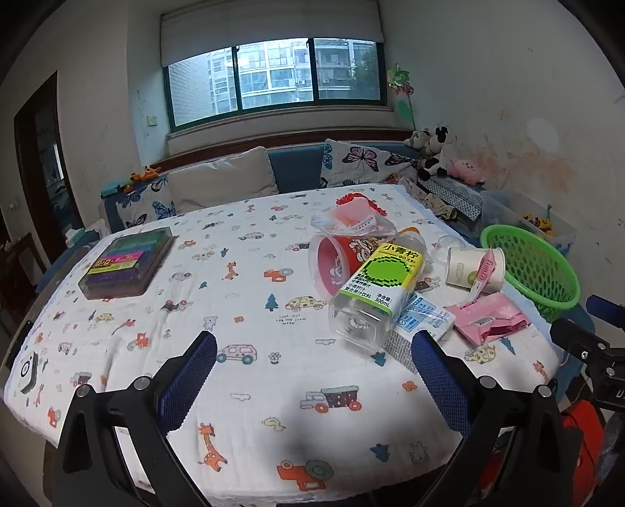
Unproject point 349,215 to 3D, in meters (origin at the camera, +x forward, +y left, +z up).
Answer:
(0.351, -0.057, 0.075)

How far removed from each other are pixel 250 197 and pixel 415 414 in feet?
4.03

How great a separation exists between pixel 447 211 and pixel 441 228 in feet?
2.65

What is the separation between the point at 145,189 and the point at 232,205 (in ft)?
3.10

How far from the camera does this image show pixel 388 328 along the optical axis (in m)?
0.18

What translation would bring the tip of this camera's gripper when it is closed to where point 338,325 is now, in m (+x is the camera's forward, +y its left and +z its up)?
(0.078, -0.024, -0.018)

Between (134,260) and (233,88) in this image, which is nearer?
(134,260)

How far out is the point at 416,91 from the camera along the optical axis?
1357mm

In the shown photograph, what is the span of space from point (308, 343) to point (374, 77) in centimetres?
245.8

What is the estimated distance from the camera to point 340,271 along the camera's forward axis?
299mm

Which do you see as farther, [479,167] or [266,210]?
[479,167]

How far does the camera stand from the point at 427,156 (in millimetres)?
1309

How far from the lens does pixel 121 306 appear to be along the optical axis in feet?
1.10

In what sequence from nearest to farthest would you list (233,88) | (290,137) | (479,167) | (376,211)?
1. (376,211)
2. (479,167)
3. (290,137)
4. (233,88)

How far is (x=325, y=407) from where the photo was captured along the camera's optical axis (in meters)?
0.20

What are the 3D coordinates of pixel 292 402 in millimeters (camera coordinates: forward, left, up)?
(203, 18, -131)

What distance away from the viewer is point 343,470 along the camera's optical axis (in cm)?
14.2

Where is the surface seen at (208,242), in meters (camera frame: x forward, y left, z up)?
(0.485, 0.224, 0.049)

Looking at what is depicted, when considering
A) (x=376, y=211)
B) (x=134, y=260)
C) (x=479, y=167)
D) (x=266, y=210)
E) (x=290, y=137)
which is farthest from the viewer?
(x=290, y=137)

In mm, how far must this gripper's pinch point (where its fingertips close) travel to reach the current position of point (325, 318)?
163

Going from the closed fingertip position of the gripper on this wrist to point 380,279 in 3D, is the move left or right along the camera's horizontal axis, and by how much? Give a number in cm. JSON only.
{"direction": "right", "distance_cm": 6.2}

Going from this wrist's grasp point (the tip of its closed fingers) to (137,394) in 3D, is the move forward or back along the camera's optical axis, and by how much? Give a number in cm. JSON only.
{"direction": "back", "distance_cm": 7.4}

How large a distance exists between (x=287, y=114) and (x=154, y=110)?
114.9 cm

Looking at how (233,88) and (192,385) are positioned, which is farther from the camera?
(233,88)

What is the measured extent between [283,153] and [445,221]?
981mm

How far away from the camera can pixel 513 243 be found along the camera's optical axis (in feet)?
1.42

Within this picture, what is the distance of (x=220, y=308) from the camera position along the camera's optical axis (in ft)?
1.04
